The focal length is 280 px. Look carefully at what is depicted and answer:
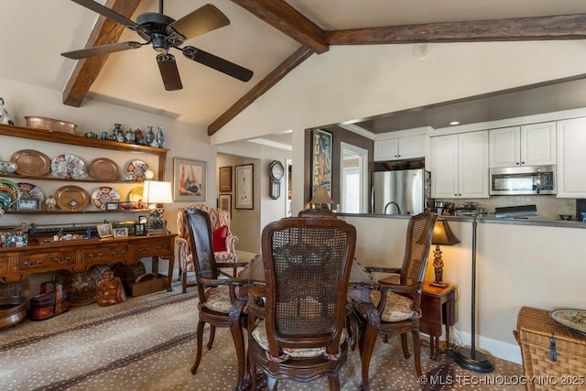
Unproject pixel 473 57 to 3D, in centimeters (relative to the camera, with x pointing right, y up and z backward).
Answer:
(155, 119, -241)

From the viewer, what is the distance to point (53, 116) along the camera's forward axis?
3.42 m

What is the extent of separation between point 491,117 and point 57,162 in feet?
19.1

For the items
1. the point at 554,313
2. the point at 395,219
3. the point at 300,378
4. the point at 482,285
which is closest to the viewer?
the point at 300,378

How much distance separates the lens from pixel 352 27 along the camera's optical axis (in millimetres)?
2971

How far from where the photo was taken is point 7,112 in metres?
3.11

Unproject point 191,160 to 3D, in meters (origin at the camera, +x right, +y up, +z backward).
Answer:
(-1.73, 0.59, -4.78)

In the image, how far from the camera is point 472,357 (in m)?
2.20

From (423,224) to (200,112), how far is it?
12.5ft

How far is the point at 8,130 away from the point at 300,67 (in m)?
3.39

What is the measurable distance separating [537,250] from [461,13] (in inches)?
77.0

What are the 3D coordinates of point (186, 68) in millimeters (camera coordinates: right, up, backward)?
(-1329, 1586, -3488)

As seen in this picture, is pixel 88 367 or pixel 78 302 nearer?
pixel 88 367

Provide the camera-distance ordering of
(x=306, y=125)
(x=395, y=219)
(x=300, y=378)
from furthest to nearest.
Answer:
(x=306, y=125) → (x=395, y=219) → (x=300, y=378)

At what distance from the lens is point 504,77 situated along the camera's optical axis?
226 centimetres

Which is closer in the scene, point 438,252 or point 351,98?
point 438,252

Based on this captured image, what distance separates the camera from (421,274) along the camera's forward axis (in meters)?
1.96

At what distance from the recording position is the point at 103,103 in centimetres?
383

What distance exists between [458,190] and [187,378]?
14.6 feet

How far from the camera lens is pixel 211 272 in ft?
7.10

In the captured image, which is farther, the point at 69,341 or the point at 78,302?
the point at 78,302

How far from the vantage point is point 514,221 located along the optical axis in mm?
2318

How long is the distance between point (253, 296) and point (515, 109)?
414cm
